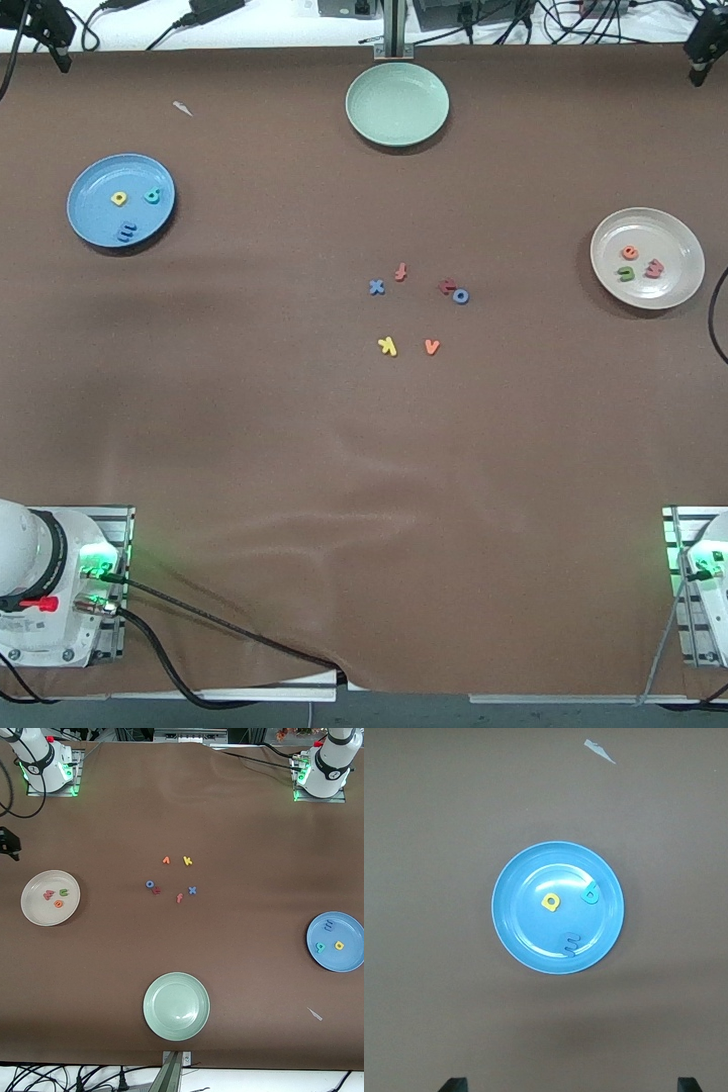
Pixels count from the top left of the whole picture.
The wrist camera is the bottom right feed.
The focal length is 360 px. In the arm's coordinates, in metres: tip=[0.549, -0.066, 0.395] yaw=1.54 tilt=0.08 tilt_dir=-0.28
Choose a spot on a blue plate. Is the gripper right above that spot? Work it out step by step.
Blue plate: at (509, 916)
Spot straight below the gripper: (594, 949)
Gap right in the picture ≈ -0.129 m
Gap up in the picture ≈ 0.053 m
Picture right, in the arm's axes = (cos(yaw), sin(yaw)) = (cos(1.54), sin(1.54)) = (0.031, 1.000)
Picture up, in the arm's axes = (-sin(yaw), cos(yaw)) = (-1.000, 0.031)
Move = gap right × picture right + gap up × picture up = -0.129 × (0.031, 1.000) + 0.053 × (-1.000, 0.031) = (-0.057, -0.127) m
Goal = tip + move = (0.549, -0.066) + (-0.057, -0.127) = (0.492, -0.193) m
Distance to move = √((-0.057)² + (-0.127)²) = 0.139 m
Lined up (within 0.02 m)? 0.139 ≥ 0.02, so no
